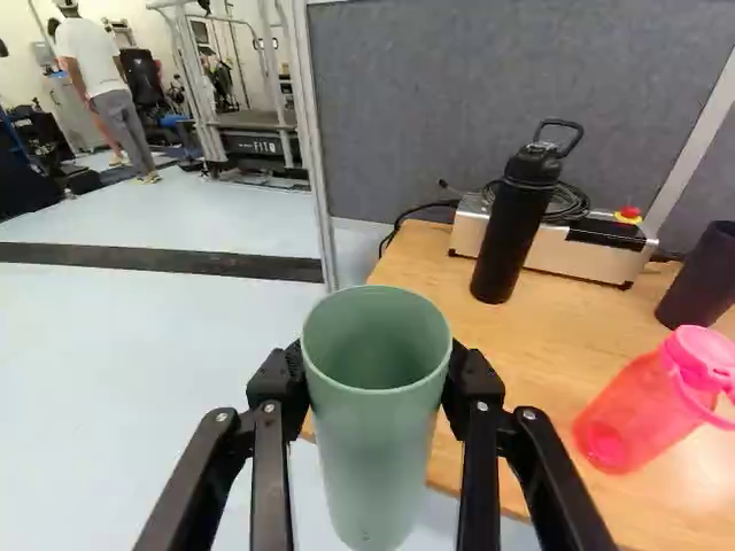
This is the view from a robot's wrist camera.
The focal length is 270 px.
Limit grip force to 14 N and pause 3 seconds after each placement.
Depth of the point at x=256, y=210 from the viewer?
Approx. 2.50 m.
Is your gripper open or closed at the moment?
Partly open, closed around a cup
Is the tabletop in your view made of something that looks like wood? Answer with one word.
Yes
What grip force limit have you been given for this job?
14 N
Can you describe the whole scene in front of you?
I'm holding a green cup in my gripper near a wooden table with a black bottle, a pink bottle, a dark cup and a metal box with a coiled cable. Behind a metal-framed grey partition there is a pale floor and an area with gym equipment. A person in a white shirt is standing there, facing away.
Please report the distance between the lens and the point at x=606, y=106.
Approx. 0.53 m.
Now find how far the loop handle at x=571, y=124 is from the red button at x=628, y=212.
Approx. 0.27 m.
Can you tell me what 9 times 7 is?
63
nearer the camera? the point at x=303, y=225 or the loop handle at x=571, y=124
The loop handle at x=571, y=124.
